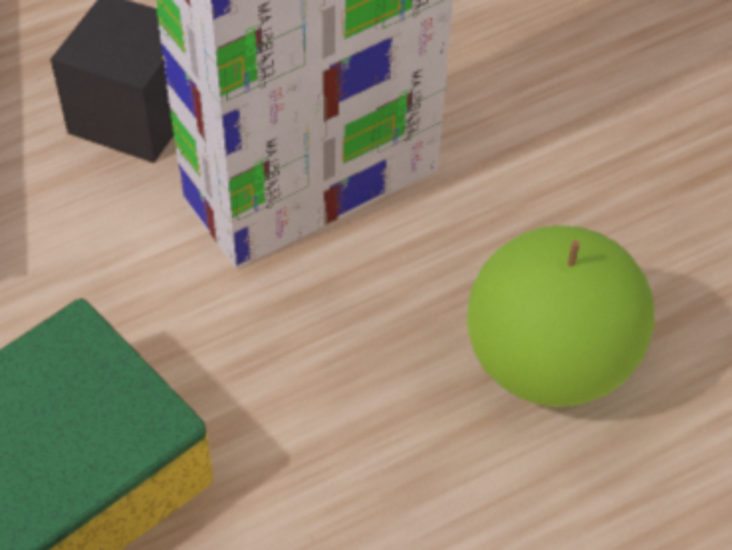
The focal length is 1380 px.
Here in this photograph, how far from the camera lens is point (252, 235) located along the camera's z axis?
511 mm

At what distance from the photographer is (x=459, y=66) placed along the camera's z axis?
0.587 metres

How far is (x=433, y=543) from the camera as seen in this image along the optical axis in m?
0.452

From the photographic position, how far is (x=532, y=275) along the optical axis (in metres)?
0.452

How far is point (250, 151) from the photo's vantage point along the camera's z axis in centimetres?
47.7
